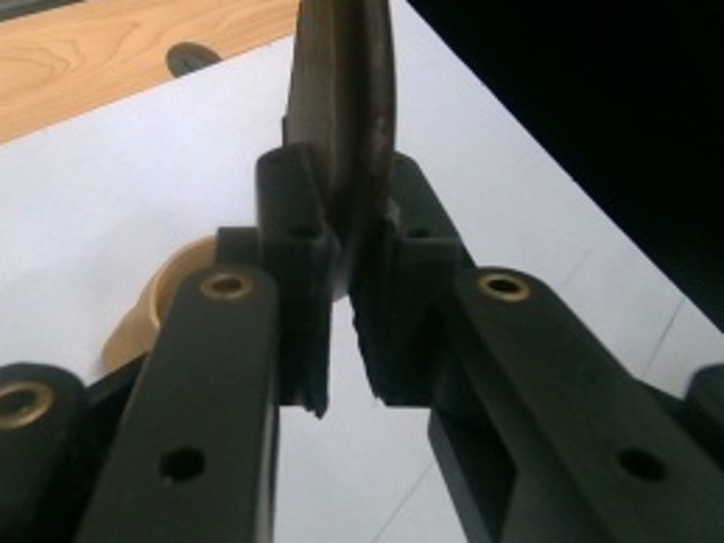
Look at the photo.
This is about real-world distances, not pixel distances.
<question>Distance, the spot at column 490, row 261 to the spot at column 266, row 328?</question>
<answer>422 mm</answer>
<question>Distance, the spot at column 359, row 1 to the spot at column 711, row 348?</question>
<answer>591 mm</answer>
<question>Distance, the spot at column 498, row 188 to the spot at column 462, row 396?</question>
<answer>465 mm</answer>
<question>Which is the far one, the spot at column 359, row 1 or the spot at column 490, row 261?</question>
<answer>the spot at column 490, row 261</answer>
